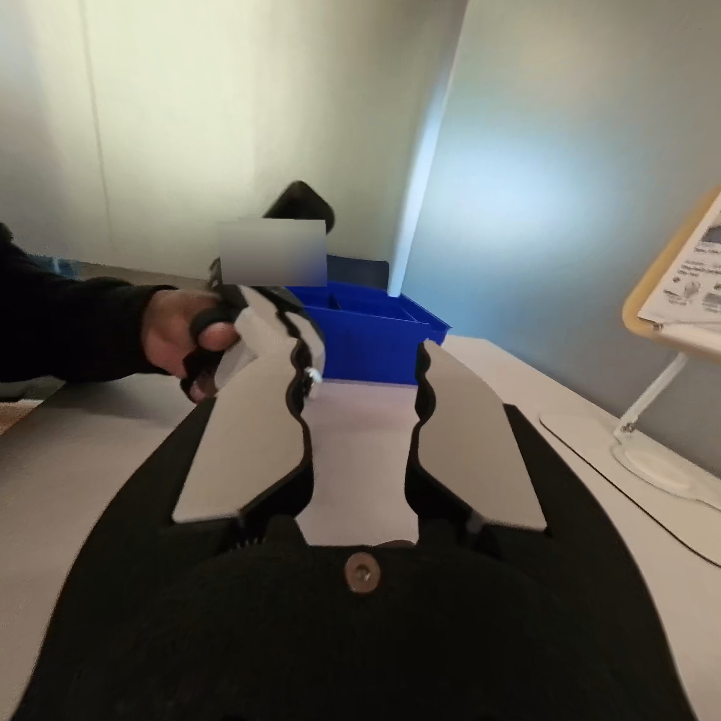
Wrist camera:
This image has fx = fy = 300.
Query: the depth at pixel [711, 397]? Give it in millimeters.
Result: It's roughly 407 millimeters from the lens.
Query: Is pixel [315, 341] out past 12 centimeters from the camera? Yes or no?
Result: Yes
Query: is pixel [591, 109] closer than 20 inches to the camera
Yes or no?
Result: No
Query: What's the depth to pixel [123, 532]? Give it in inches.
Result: The depth is 2.2 inches.
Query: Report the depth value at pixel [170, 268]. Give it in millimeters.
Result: That's 1214 millimeters.
